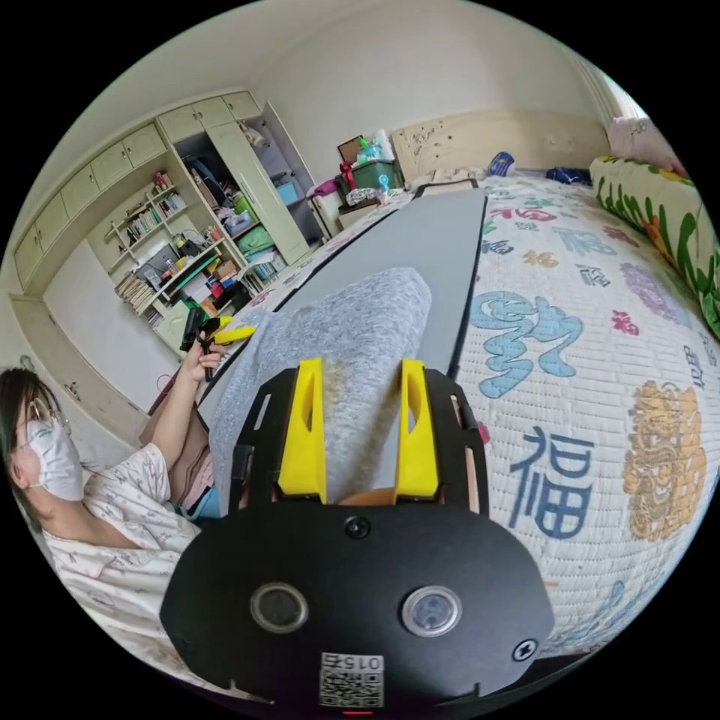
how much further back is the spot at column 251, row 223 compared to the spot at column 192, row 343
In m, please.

1.78

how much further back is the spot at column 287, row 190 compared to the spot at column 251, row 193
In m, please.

0.46

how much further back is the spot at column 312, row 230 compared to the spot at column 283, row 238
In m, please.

0.48

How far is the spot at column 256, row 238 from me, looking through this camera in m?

2.41

